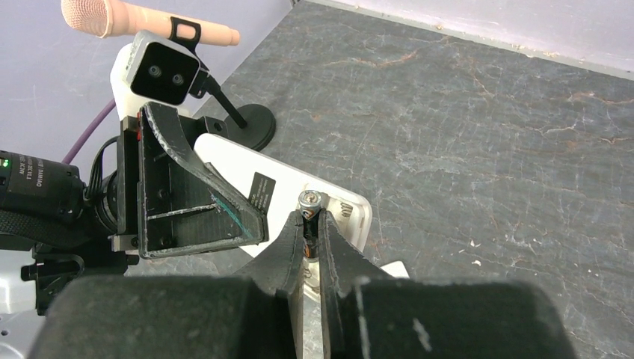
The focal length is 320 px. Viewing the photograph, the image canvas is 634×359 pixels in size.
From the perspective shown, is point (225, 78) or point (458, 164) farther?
point (225, 78)

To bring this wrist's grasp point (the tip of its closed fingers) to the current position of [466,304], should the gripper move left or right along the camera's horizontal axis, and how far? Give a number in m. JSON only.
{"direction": "right", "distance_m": 0.017}

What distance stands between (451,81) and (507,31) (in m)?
0.131

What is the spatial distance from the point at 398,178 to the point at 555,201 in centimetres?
20.2

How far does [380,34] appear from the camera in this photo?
645 mm

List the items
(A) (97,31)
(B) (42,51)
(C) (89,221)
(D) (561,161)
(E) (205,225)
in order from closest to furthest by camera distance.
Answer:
(E) (205,225) → (C) (89,221) → (A) (97,31) → (D) (561,161) → (B) (42,51)

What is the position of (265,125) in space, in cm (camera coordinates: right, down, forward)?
(-9.2, -10.1, 59.9)

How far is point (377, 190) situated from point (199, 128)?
12.48 inches

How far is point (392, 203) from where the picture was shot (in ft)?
1.566

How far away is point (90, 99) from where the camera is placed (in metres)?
0.575

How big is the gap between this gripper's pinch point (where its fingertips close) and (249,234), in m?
0.040

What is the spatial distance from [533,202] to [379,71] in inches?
13.26

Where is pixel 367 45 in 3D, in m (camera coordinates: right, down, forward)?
(0.103, -0.266, 0.640)

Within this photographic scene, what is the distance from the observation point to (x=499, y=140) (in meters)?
0.475

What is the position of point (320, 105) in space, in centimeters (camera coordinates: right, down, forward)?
(0.9, -13.8, 60.2)

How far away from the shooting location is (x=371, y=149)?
529mm

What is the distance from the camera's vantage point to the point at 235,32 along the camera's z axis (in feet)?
1.674

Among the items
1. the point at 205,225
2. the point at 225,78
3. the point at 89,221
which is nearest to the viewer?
the point at 205,225

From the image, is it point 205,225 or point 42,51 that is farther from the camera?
point 42,51

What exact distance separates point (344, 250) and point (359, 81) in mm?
551

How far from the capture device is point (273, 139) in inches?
23.55

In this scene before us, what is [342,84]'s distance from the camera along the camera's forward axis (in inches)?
24.08

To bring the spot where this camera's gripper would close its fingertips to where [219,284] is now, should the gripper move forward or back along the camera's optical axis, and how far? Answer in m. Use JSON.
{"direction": "back", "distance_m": 0.116}

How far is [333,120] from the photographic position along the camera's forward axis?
0.578 m

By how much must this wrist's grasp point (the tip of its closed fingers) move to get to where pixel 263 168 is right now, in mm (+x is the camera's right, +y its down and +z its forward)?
(-27, -23, 26)

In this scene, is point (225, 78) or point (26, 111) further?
point (225, 78)

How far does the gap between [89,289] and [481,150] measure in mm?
520
